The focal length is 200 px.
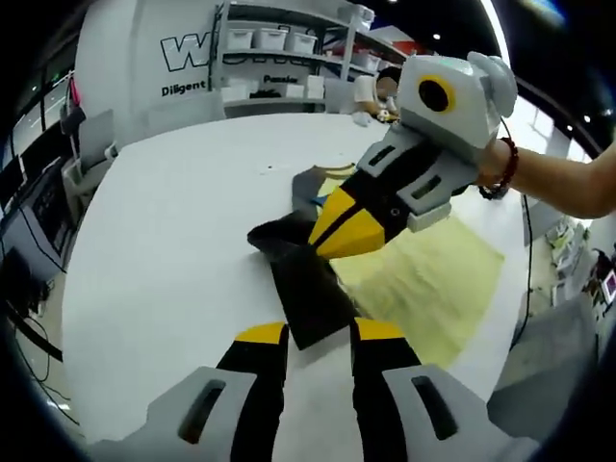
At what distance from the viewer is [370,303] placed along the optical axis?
0.222m

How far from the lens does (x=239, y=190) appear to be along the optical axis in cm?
36.1

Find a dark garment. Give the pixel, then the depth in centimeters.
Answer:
(303, 289), 12.9 centimeters

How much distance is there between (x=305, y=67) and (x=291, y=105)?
2.223 ft

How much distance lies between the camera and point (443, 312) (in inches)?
8.55

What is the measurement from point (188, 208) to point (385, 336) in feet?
1.133

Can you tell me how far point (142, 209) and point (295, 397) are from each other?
1.280 feet

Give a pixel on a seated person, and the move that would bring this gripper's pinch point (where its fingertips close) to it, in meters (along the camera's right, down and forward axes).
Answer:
(371,87), offset (0.446, -1.135, 1.097)

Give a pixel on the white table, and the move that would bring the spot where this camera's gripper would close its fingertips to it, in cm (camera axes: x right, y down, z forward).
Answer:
[164, 241], offset (-21.8, -3.5, 12.2)

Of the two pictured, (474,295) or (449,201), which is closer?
(449,201)

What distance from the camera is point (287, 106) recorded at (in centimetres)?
236.1

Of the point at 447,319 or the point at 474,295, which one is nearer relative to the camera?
the point at 447,319

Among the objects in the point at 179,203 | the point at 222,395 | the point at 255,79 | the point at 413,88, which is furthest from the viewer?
the point at 255,79

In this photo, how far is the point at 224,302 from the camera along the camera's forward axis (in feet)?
0.657

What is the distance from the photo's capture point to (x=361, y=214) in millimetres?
127

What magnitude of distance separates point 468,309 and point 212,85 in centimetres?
260.0

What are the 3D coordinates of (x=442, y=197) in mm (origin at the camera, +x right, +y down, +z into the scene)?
(81, -20, 108)

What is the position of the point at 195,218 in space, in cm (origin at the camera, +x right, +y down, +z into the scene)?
(-18.7, -2.0, 29.1)

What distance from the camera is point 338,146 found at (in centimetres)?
60.6

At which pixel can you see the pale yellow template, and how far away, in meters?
[423, 279], 0.257 meters

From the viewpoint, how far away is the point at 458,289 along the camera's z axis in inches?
9.72
